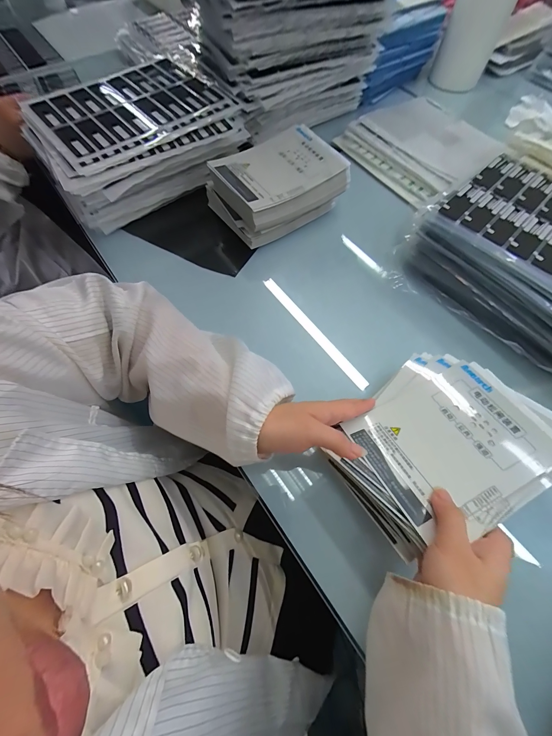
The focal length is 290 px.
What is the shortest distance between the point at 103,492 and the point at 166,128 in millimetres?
521

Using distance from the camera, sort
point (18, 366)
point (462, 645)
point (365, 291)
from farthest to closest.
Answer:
point (365, 291)
point (18, 366)
point (462, 645)

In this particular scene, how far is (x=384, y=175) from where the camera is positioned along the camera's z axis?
551 millimetres

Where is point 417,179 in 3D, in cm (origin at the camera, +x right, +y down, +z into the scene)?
(26.0, -34.8, 52.8)

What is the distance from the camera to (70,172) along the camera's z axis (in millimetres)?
404

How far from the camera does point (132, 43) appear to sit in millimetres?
684

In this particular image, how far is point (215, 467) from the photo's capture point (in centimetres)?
44.9

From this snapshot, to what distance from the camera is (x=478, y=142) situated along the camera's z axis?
0.561 metres

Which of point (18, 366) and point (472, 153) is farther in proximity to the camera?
point (472, 153)

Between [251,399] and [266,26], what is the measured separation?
552 millimetres

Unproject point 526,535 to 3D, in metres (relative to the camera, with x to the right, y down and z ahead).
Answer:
(0.302, 0.203, 0.345)

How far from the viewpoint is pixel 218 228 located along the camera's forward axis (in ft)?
1.775

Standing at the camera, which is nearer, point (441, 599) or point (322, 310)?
point (441, 599)

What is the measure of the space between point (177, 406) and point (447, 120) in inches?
28.56

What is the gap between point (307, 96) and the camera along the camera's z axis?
0.521 meters

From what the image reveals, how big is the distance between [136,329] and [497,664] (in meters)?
0.377

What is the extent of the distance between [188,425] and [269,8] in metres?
0.579

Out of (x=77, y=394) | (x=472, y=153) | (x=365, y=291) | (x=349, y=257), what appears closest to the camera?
(x=77, y=394)

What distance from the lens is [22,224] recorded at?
688 mm

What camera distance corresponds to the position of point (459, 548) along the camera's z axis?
21.4cm

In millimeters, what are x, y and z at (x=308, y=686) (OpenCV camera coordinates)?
(40, 392, 352)

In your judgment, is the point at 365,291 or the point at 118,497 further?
the point at 365,291

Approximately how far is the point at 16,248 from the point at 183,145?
1.984 feet
